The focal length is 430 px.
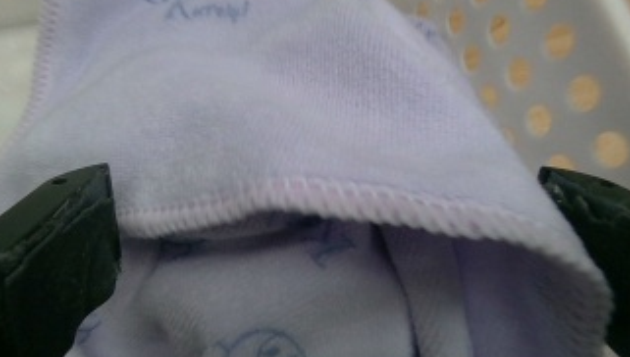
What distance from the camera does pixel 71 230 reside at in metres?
0.068

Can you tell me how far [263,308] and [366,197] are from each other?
3.6 centimetres

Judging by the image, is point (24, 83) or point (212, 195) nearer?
point (212, 195)

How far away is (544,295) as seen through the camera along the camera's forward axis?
0.077 m

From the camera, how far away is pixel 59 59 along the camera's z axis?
0.408 feet

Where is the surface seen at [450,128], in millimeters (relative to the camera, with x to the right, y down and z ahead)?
(25, -9, 82)

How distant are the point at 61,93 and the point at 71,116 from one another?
0.032 m

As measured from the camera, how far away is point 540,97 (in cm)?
12.2

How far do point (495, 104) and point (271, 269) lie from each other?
9.5 centimetres

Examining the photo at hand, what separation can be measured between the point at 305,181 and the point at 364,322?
3.8cm

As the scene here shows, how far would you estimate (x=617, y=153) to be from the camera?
105 millimetres

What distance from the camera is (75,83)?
12.0 centimetres

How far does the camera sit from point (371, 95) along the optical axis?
0.088 metres

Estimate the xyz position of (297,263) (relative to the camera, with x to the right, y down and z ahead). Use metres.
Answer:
(-0.004, 0.017, 0.084)

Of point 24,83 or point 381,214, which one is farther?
point 24,83

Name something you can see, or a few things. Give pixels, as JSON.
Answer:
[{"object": "folded cloth", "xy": [303, 116]}]

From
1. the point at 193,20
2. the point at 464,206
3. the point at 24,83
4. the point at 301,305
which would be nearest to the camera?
the point at 464,206

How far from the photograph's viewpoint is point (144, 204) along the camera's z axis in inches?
3.31
